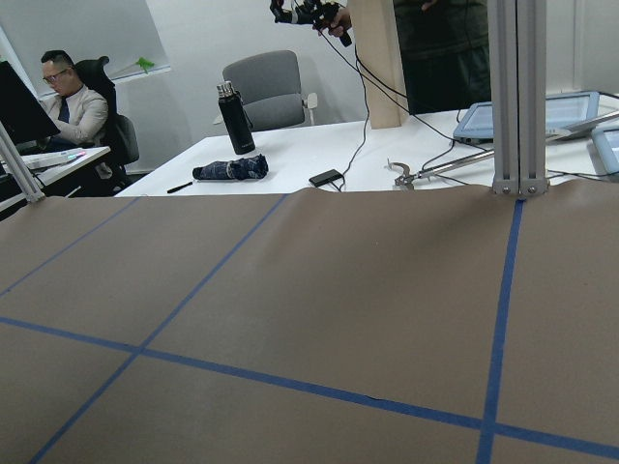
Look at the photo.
Input: What's the camera's distance to pixel (358,172) (millimetres)? Tell me briefly.
Output: Looking through the camera, pixel (358,172) is about 1112 mm away.
Input: What's the camera's distance to pixel (315,355) (millimetres)? Tell me briefly.
Output: Looking through the camera, pixel (315,355) is about 465 mm away.
Input: What's the camera's distance to pixel (98,416) (millimetres)? Tell me briefly.
Output: Looking through the camera, pixel (98,416) is about 469 mm away.
Input: What's the camera's distance to pixel (259,314) (millimetres)? Tell me briefly.
Output: Looking through the camera, pixel (259,314) is about 546 mm away.
Input: What's the camera's distance to pixel (505,100) (millimetres)? Tell me briefly.
Output: Looking through the camera, pixel (505,100) is about 565 mm away.
Input: What's the camera's distance to pixel (113,291) (millimetres)? Tell me briefly.
Output: Looking through the camera, pixel (113,291) is about 686 mm away.
